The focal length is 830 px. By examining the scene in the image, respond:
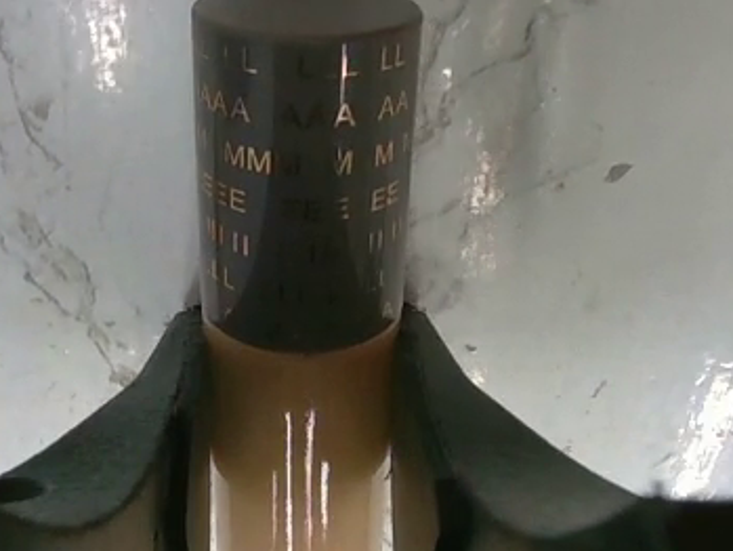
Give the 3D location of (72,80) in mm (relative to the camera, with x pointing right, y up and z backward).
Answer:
(-46, 30, -124)

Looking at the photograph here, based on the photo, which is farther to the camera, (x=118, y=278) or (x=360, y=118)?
(x=118, y=278)

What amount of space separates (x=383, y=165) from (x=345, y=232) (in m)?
0.01

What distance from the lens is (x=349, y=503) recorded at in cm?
13.4

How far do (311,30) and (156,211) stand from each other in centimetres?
5.1

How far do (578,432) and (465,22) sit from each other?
8.8 cm

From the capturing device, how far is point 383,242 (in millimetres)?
118

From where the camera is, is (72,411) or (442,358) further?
(72,411)

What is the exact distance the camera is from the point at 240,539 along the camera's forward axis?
0.452 ft

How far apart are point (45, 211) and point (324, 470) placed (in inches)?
2.49

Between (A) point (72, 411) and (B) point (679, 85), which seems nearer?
(B) point (679, 85)

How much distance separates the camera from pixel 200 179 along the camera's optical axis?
116mm

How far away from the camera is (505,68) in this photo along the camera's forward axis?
5.02 inches

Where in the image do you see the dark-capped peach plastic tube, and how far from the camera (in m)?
(303, 146), 0.105 m

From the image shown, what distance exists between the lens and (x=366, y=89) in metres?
0.10

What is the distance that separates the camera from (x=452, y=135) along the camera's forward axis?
0.13m

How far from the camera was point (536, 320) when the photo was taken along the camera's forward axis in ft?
0.51

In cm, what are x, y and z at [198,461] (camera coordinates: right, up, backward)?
(-1.9, -2.1, -9.2)
